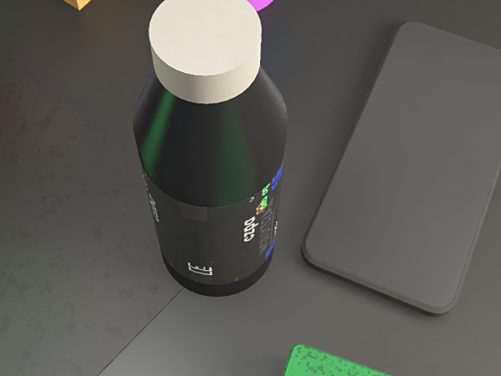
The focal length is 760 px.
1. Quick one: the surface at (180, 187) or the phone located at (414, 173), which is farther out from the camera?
the phone located at (414, 173)
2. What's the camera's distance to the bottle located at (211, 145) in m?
about 0.221 metres
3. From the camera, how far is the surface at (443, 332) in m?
about 0.316 metres
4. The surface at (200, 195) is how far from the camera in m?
about 0.237 metres
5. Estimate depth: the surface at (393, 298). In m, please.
about 0.316 metres
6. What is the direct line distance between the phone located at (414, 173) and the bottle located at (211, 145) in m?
about 0.146 metres
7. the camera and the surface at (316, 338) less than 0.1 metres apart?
no
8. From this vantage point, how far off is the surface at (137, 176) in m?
about 0.346 metres
